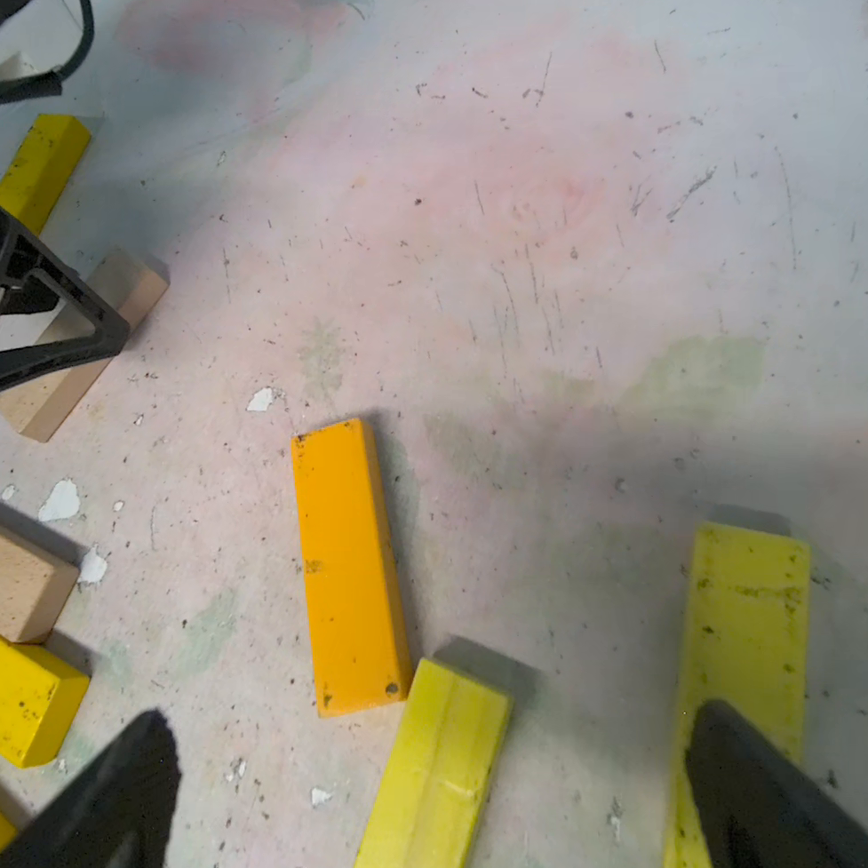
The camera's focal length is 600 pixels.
- the orange block L-R distance from jaws (mm; positive means left): +24
- the orange block distance to camera (mm): 203
